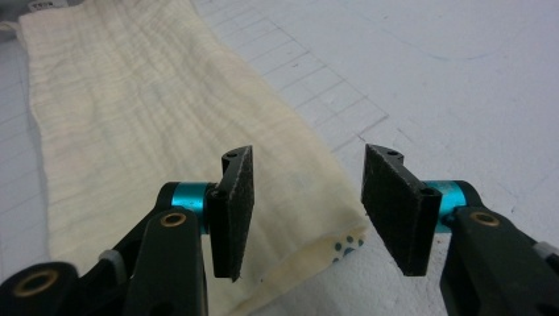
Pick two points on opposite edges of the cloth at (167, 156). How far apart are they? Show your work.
Real size ≈ 16.3 cm
Endpoints: (44, 173), (316, 137)
Size in pixels = √((316 − 44)² + (173 − 137)²) = 274 px
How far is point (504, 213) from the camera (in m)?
0.132
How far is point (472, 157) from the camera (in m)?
0.149
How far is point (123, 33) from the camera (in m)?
0.247
